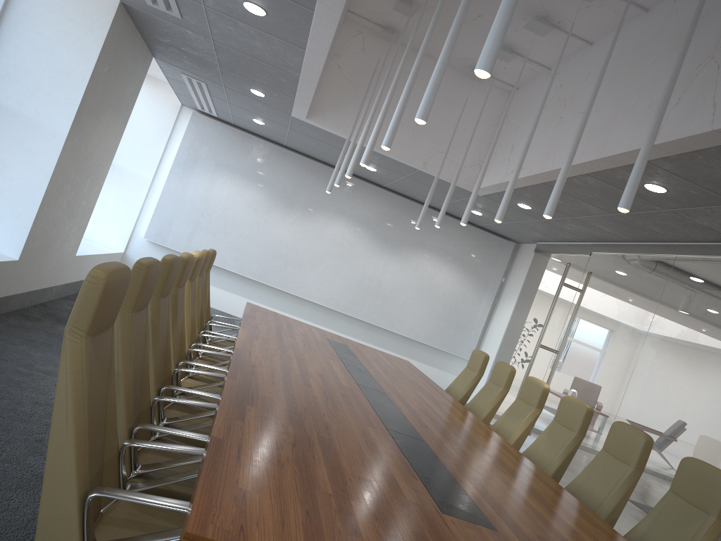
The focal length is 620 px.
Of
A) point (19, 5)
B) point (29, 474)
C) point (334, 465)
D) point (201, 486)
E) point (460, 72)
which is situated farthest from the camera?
point (460, 72)

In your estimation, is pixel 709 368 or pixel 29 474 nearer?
pixel 29 474

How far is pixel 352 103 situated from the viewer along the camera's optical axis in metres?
8.73

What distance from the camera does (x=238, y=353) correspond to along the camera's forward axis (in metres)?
4.40

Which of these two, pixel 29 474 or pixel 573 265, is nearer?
pixel 29 474

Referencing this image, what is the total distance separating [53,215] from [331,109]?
384cm

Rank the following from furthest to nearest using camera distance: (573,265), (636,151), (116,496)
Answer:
1. (573,265)
2. (636,151)
3. (116,496)

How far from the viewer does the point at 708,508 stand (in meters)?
3.62

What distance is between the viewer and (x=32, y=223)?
21.2ft

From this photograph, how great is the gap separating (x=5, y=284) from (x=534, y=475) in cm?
540

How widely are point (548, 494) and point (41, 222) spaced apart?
5.75 meters

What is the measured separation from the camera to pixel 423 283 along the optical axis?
39.6ft

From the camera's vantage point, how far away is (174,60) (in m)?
8.25

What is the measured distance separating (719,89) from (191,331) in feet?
15.1

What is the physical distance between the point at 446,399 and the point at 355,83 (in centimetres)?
474

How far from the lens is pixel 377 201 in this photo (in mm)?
11869

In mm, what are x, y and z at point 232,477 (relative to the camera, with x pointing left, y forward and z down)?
(443, 2151, 712)

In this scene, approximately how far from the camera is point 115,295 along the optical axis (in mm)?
2364

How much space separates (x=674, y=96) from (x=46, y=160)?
592 cm

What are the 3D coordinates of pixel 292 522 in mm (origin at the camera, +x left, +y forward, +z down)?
(215, 1978, 797)

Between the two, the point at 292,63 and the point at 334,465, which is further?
the point at 292,63

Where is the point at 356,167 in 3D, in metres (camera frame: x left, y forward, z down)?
(0.07, 10.96, -1.81)

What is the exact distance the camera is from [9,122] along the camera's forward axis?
6.39m
